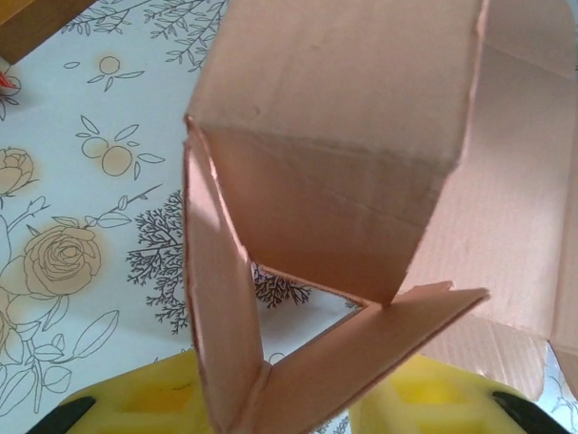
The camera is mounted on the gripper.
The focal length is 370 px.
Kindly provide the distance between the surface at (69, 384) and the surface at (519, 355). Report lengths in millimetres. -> 184 millimetres
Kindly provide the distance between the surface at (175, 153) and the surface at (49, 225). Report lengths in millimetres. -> 55 millimetres
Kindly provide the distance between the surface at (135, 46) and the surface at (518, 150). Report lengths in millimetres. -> 189 millimetres
